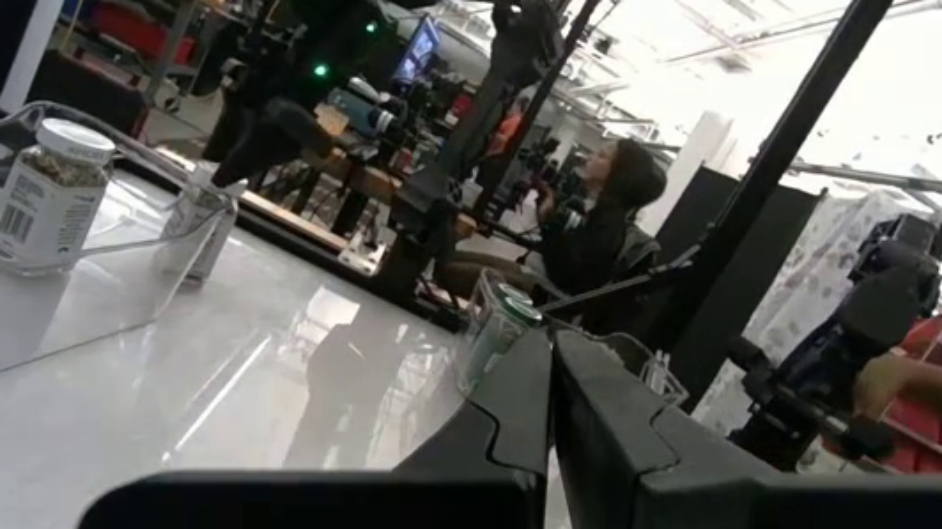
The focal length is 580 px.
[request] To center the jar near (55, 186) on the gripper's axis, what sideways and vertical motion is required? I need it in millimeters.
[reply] 331 to the left; 34 down
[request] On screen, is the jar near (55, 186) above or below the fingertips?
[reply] above
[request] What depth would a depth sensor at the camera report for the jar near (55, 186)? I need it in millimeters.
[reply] 406
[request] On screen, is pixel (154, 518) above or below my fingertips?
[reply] below
